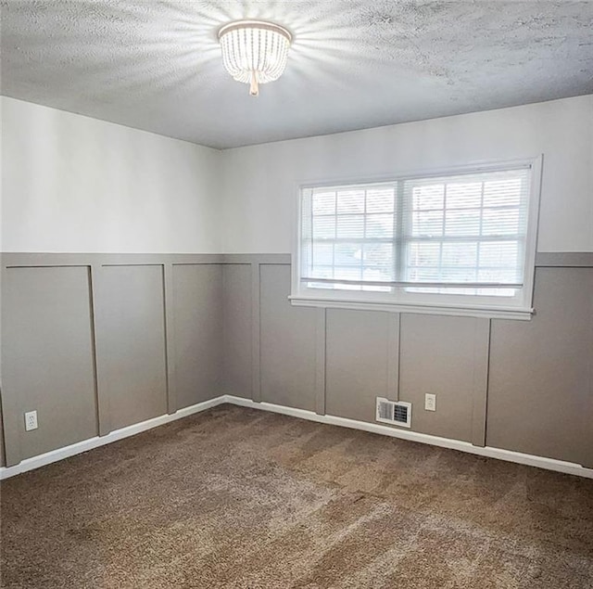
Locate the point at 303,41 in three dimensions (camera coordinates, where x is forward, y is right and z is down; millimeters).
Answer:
(2070, 30, -1107)

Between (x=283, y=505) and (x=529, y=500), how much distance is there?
4.62 ft

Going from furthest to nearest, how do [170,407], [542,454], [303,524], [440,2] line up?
1. [170,407]
2. [542,454]
3. [303,524]
4. [440,2]

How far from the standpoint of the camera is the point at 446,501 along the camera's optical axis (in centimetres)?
271

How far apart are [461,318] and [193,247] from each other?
7.56 ft

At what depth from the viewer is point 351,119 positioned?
3.34 m

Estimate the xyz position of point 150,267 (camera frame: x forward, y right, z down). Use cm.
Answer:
(378, -117, -21)

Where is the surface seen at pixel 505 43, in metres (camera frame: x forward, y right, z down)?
(2.09, 0.92, -1.11)

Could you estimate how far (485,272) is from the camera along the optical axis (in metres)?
3.26

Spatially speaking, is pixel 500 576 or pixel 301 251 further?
pixel 301 251

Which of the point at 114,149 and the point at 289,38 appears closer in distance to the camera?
the point at 289,38

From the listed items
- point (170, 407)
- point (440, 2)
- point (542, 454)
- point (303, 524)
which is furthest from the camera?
point (170, 407)

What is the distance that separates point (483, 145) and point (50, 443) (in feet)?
11.6

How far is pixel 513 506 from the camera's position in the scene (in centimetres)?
264

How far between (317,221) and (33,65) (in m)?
2.25

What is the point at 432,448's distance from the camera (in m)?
3.45

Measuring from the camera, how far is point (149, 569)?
6.93 feet

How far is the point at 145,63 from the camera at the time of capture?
2314mm

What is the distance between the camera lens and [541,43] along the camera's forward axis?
208 cm

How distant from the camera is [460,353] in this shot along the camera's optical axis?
335 cm

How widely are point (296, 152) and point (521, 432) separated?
8.92ft

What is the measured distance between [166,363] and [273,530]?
1.93m

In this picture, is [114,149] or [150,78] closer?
[150,78]
